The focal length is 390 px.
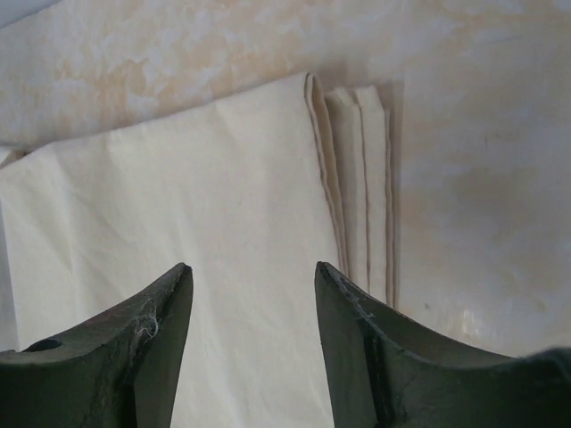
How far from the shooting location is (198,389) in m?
0.29

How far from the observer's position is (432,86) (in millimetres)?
168

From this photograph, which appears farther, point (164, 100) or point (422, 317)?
point (164, 100)

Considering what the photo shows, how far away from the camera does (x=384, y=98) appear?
18.1cm

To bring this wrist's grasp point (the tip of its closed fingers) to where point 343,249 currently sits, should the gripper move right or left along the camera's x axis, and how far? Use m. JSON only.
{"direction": "right", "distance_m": 0.042}

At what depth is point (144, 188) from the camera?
0.29m

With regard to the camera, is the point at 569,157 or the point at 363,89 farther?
the point at 363,89

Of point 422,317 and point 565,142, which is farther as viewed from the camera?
point 422,317

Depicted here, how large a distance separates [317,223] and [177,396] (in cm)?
20.9

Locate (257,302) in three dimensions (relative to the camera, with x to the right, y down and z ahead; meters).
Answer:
(-0.018, 0.057, 0.245)

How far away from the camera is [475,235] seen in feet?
0.54

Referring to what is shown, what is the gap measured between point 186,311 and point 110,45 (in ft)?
0.91

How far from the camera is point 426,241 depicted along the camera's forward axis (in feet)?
0.58

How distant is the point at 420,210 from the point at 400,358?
0.12 metres

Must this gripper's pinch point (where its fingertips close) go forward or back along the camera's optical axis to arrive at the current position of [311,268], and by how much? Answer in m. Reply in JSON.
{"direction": "forward", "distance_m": 0.068}

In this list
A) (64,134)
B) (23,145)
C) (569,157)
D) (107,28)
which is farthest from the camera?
(23,145)

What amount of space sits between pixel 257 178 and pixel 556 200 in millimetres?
143

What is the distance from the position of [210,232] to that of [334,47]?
141mm

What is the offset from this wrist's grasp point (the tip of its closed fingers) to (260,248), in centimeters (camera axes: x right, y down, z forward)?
(-0.3, 0.0, 8.9)

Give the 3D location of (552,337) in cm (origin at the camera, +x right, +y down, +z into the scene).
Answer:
(10.3, 4.8, 15.3)

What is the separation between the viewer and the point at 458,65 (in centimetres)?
16.2

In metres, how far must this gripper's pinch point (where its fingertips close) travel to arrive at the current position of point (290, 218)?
0.08

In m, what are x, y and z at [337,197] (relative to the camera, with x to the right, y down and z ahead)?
(0.026, -0.008, 0.199)

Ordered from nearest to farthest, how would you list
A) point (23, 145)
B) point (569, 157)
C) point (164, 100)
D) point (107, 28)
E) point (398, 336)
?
point (398, 336) < point (569, 157) < point (164, 100) < point (107, 28) < point (23, 145)

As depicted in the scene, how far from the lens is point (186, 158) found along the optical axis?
256 millimetres

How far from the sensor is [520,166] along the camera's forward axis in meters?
0.15

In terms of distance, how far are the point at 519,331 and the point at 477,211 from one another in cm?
5.1
